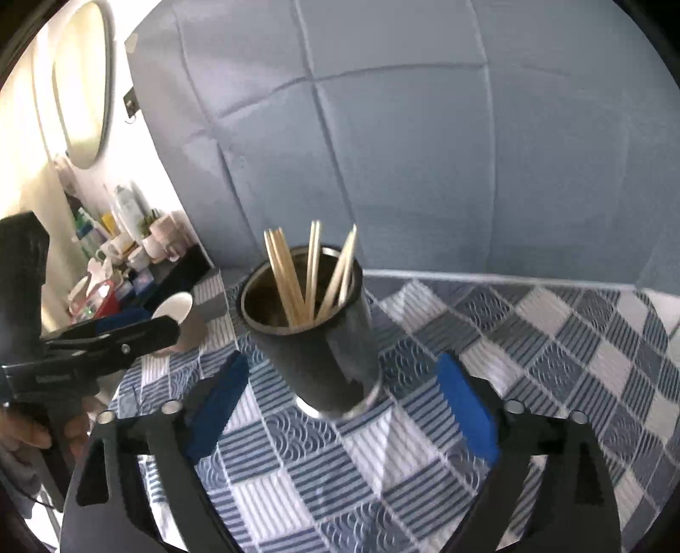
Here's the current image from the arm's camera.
Operator: What is the direct line distance between point (136, 152) and point (439, 118)?
1) 107.2 cm 2) 36.3 cm 3) 62.3 cm
Robot: 3)
Operator: Which is closer to where the photo was taken from, point (485, 259) or point (136, 152)?
1) point (485, 259) 2) point (136, 152)
Robot: 1)
Operator: Is point (439, 118) more remote from the camera than point (199, 305)?
1) Yes 2) No
Robot: 2)
